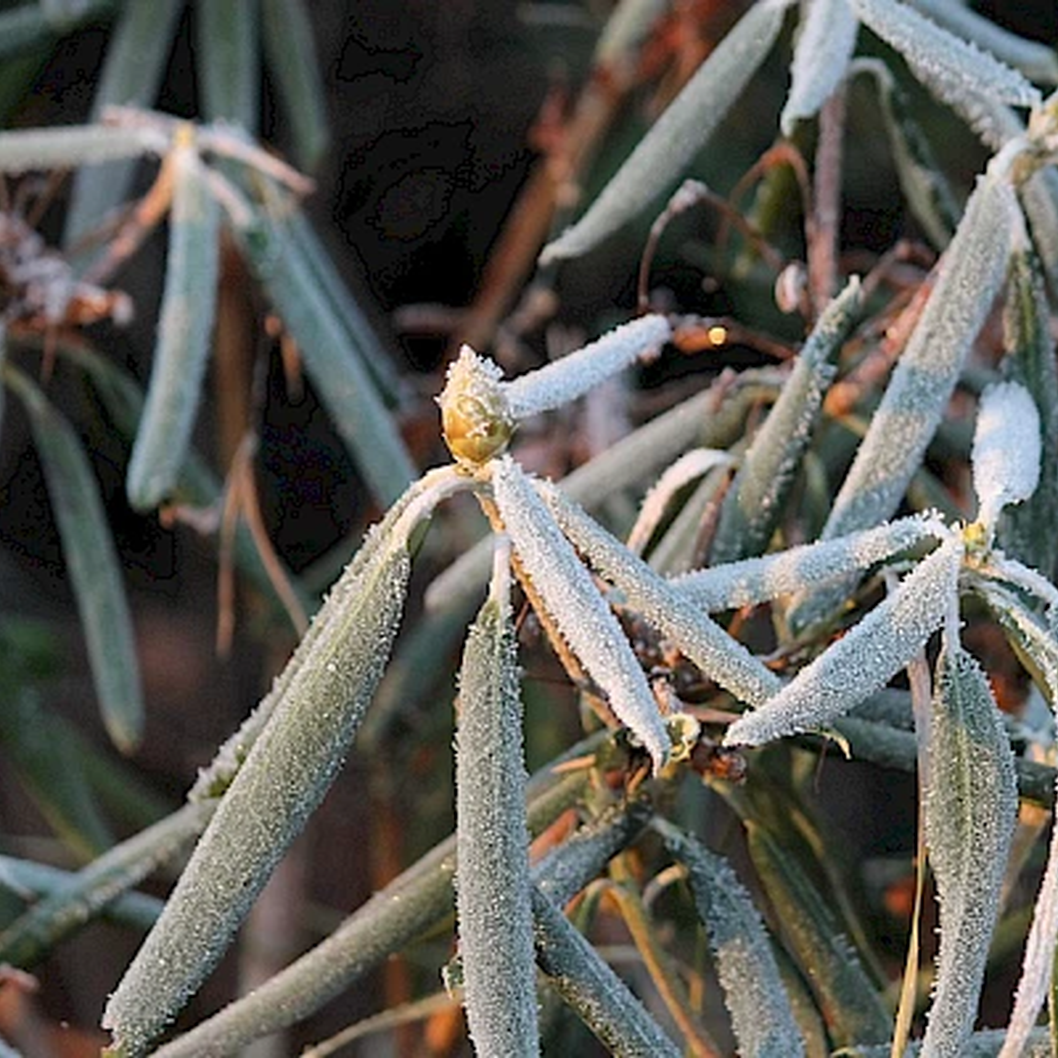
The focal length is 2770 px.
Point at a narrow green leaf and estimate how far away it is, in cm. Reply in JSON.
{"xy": [921, 376], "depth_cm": 54.9}
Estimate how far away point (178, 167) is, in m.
0.681
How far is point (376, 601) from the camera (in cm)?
48.4
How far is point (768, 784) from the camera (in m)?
0.595
